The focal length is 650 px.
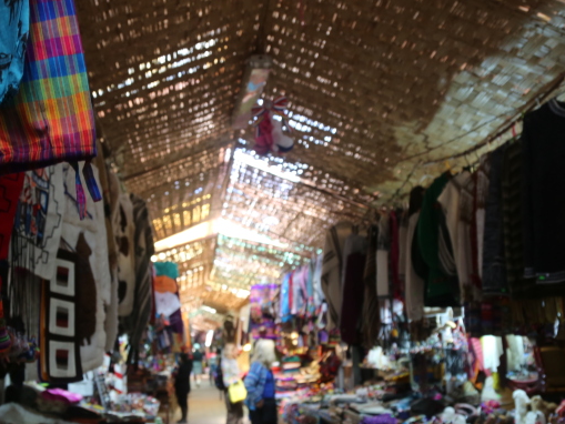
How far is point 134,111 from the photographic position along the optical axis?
455cm

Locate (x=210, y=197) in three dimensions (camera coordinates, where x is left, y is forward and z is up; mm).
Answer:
(907, 8089, 186)

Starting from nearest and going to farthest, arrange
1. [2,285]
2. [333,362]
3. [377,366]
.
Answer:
[2,285] < [377,366] < [333,362]

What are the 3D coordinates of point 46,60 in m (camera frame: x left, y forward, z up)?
(0.48, 1.29, 0.31)

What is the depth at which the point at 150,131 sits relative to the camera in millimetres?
5044

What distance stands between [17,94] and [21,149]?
118mm

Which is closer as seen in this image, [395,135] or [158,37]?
[158,37]

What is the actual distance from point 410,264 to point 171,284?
3026mm

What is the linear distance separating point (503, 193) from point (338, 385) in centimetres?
726

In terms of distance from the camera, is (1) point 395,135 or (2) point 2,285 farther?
(1) point 395,135

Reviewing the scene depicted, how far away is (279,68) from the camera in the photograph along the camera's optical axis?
4670 millimetres

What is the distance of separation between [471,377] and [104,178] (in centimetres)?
439

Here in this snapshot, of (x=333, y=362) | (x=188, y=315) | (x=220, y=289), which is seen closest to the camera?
(x=333, y=362)

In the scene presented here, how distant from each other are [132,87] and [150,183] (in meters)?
2.31

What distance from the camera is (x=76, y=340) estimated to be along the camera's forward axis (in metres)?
2.84

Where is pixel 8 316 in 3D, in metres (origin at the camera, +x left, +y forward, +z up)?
(1.03, 2.35, -0.39)

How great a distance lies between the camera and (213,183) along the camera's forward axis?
751 cm

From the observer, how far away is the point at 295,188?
22.4 feet

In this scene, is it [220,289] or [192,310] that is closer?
[220,289]

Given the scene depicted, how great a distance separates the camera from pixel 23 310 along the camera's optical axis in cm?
258

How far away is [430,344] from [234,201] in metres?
2.98

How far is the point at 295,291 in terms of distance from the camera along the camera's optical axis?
8476 millimetres

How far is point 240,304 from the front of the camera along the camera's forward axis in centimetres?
1912
